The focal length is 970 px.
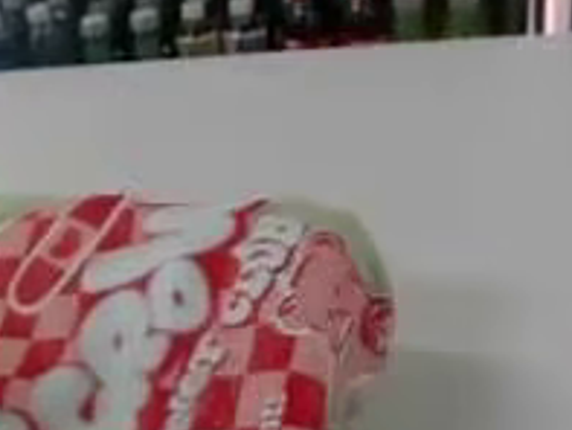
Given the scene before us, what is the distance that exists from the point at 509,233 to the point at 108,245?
0.143m

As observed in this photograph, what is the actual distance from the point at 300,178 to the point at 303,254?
5.77 inches

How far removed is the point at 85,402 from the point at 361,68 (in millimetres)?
284

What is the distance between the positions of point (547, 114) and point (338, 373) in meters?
0.211

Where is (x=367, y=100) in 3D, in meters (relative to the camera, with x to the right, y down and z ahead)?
(0.035, -0.051, 0.448)

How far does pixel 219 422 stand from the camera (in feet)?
0.713

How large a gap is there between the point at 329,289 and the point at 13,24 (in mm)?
1265

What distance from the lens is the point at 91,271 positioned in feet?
0.857

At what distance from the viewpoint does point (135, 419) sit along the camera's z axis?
22.7cm

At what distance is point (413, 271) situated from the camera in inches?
12.69

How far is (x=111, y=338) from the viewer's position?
24.5cm

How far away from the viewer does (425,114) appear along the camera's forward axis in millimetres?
425

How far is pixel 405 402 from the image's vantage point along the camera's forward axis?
0.266 m

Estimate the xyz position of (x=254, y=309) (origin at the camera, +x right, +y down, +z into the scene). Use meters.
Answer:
(-0.008, 0.023, 0.236)

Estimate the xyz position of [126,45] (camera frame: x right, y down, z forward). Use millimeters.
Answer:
(-232, -240, 1397)

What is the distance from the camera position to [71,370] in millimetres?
242

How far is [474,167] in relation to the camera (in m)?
0.381

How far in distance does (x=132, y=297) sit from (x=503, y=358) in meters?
0.108
